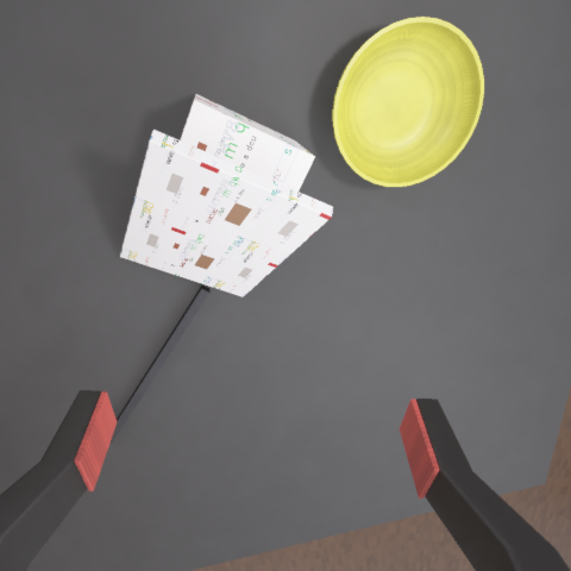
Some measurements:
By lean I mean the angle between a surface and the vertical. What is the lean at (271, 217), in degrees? 51
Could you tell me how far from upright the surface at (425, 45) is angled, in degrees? 49
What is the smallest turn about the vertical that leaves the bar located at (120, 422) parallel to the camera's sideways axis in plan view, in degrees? 55
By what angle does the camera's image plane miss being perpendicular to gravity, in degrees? 30
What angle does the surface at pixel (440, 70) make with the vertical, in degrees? 55
